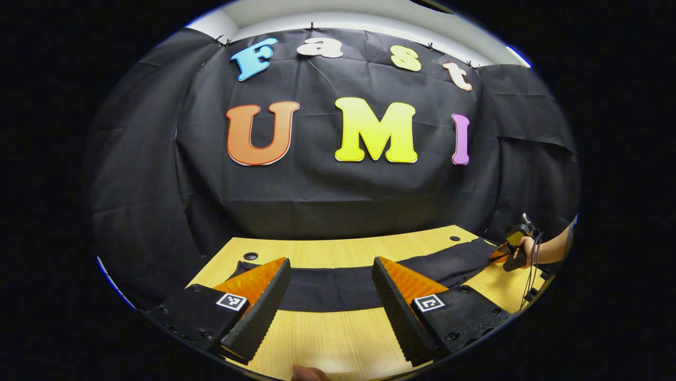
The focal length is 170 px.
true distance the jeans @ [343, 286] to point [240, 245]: 419 mm
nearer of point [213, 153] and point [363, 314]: Point [363, 314]
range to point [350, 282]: 375 mm
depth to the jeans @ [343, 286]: 359 mm
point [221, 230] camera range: 574 mm
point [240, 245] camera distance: 531 mm
